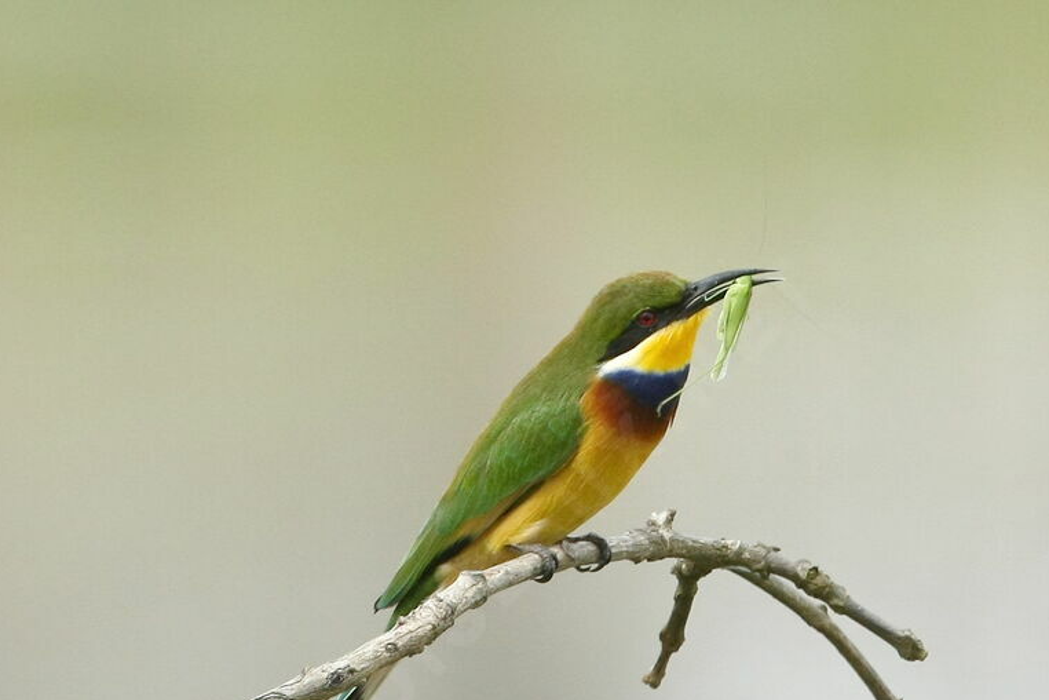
<question>For my lab report, what is the width of the green grasshopper at 730,323 (millimeters)? Number only.</question>
<answer>6</answer>
<question>Compute the depth of the green grasshopper at 730,323 in camera coordinates. (in millimeters) Number only.</question>
<answer>524</answer>
<question>In the real world, how long is the green grasshopper at 730,323 (millimeters)? Number only.</question>
<answer>25</answer>
<question>How far does the green grasshopper at 730,323 sit from the bird at 558,444 (millimeters)? Number only.</question>
<answer>106</answer>
<question>In this picture, how far from the camera is the bird at 558,444 (millimeters)? Number only.</question>
<answer>617</answer>
